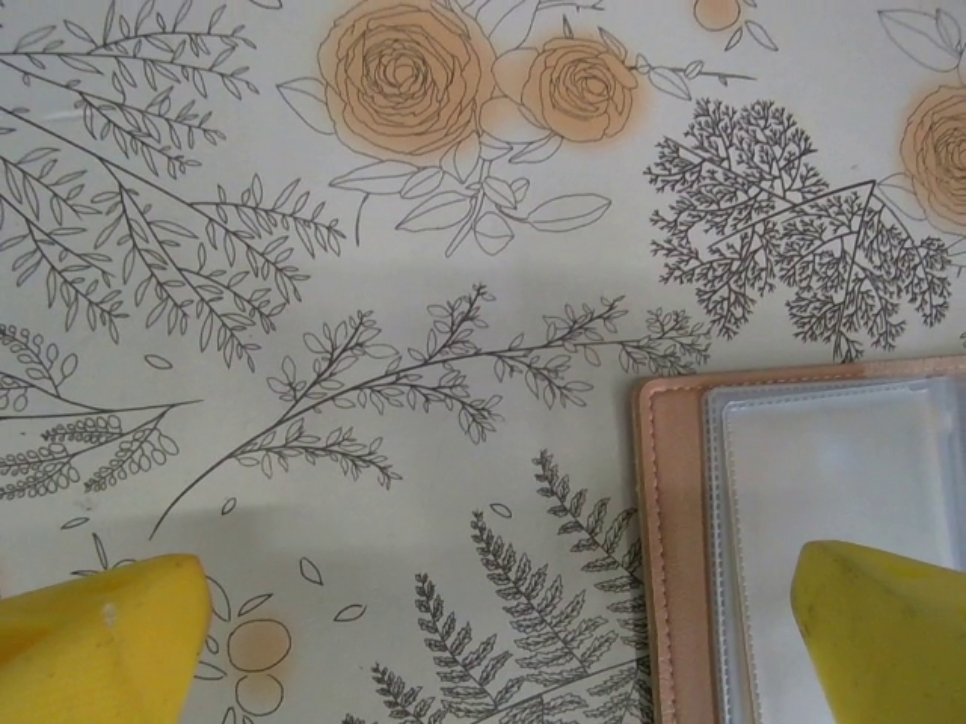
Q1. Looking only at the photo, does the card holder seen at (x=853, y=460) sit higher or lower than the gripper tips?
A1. higher

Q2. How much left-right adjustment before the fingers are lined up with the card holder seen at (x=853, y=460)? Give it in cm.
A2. right: 8.8

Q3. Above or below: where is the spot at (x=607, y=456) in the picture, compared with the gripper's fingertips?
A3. above

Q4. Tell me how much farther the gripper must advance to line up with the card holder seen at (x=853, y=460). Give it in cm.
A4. 4.9

